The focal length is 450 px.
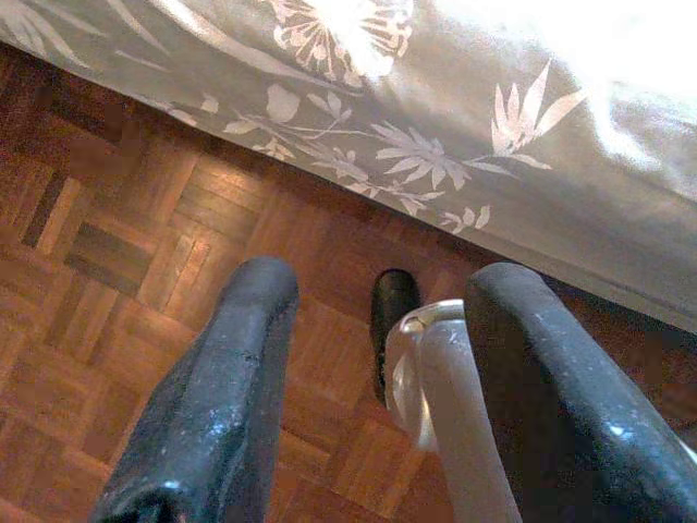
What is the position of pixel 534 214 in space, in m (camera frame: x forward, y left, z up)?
(0.318, -0.133, 0.033)

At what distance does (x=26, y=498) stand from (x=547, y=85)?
36.04 inches

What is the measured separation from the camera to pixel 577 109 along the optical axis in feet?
0.767

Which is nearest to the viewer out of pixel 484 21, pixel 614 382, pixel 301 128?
pixel 614 382

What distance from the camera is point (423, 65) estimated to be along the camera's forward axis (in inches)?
9.74

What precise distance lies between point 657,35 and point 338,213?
0.480 metres

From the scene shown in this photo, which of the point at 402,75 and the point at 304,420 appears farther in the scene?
the point at 304,420

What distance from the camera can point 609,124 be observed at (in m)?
0.233

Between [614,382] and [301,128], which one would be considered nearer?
[614,382]

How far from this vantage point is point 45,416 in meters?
0.702

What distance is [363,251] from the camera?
26.22 inches

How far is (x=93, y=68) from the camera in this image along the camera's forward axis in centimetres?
39.1

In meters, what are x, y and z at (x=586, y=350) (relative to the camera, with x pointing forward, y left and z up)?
(0.067, -0.036, -0.014)

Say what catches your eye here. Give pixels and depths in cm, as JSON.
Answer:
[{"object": "parquet floor", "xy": [120, 274], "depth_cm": 68.9}]

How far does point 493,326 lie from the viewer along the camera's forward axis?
9.1 centimetres

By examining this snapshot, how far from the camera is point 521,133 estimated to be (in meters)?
0.251

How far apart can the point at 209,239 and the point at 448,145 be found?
48.2cm

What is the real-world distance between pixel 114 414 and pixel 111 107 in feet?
1.583
